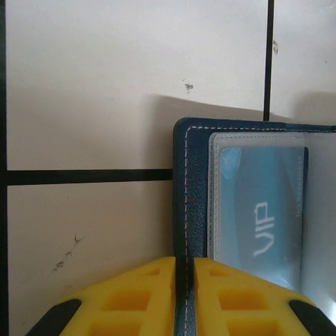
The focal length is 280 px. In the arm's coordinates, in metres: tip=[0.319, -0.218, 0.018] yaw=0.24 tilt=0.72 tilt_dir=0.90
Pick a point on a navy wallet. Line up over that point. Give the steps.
Navy wallet: pixel (190, 182)
Where the gripper would land: (185, 270)
Error right in the picture ≈ -0.001 m
Error up in the picture ≈ 0.030 m
Picture right, in the arm's axes = (cos(yaw), sin(yaw)) = (cos(0.24), sin(0.24)) = (0.971, 0.238)
Picture up, in the arm's axes = (-sin(yaw), cos(yaw)) = (-0.238, 0.971)
Move = error right × picture right + error up × picture up = -0.001 × (0.971, 0.238) + 0.030 × (-0.238, 0.971) = (-0.008, 0.029) m
Goal = tip + move = (0.319, -0.218) + (-0.008, 0.029) = (0.311, -0.189) m
Distance to move = √((-0.008)² + 0.029²) = 0.030 m
Lined up before the move (within 0.02 m)? 0.030 ≥ 0.02, so no
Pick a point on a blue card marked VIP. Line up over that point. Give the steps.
Blue card marked VIP: pixel (260, 210)
Where the gripper would land: (185, 270)
Error right in the picture ≈ 0.032 m
Error up in the picture ≈ 0.018 m
Picture right, in the arm's axes = (cos(yaw), sin(yaw)) = (cos(0.24), sin(0.24)) = (0.971, 0.238)
Picture up, in the arm's axes = (-sin(yaw), cos(yaw)) = (-0.238, 0.971)
Move = error right × picture right + error up × picture up = 0.032 × (0.971, 0.238) + 0.018 × (-0.238, 0.971) = (0.027, 0.025) m
Goal = tip + move = (0.319, -0.218) + (0.027, 0.025) = (0.346, -0.193) m
Distance to move = √(0.027² + 0.025²) = 0.037 m
Lined up before the move (within 0.02 m)? 0.037 ≥ 0.02, so no
